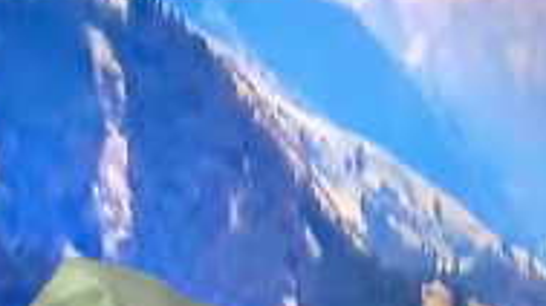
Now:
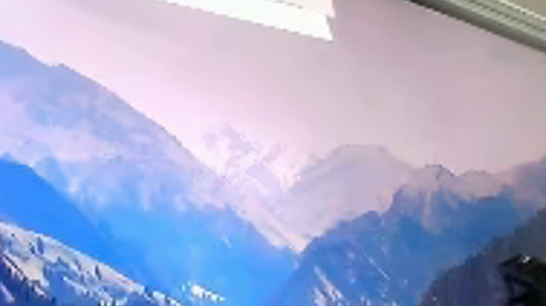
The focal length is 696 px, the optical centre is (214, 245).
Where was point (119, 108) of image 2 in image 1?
out of view
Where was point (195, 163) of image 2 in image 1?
out of view
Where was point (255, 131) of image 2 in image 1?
out of view
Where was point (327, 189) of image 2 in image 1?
out of view
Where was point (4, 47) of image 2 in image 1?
out of view
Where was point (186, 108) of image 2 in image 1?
out of view
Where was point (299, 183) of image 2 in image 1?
out of view
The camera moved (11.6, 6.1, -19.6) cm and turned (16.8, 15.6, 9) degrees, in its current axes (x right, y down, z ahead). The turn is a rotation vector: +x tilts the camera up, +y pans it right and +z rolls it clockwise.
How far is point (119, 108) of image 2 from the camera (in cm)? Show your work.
Same point in image 1: out of view, so can't triangulate
Estimated depth ≈ 58.4 cm
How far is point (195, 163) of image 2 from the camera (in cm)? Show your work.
Same point in image 1: out of view, so can't triangulate
Estimated depth ≈ 61.0 cm
